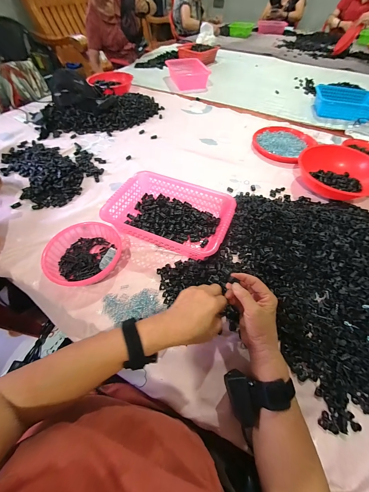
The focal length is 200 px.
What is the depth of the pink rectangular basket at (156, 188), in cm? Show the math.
Opposite edges: (114, 192), (225, 234)
Actual size ≈ 32.6 cm
Size in the image = √((225 − 114)² + (234 − 192)²) = 119 px
Depth = focal length × actual size ÷ size in the image = 200 × 32.6 ÷ 119 = 54.8 cm
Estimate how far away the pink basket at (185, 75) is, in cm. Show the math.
Opposite edges: (168, 72), (210, 72)
Actual size ≈ 26.1 cm
Size in the image = 210 − 168 = 42 px
Depth = focal length × actual size ÷ size in the image = 200 × 26.1 ÷ 42 = 124.3 cm
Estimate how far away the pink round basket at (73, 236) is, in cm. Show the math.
Opposite edges: (41, 254), (121, 254)
Actual size ≈ 19.2 cm
Size in the image = 121 − 41 = 80 px
Depth = focal length × actual size ÷ size in the image = 200 × 19.2 ÷ 80 = 48.0 cm
